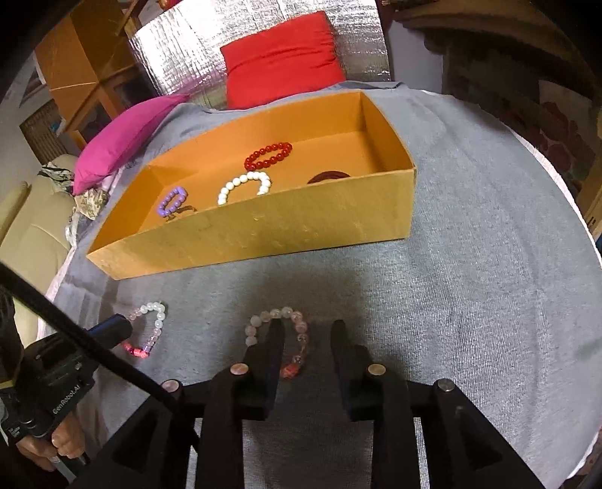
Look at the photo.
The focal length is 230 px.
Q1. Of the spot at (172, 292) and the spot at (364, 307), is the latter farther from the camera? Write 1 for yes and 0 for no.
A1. 0

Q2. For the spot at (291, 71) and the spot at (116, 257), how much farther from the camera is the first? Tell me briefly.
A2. About 335 mm.

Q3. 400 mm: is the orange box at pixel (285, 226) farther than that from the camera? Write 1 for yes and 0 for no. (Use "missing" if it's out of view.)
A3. 0

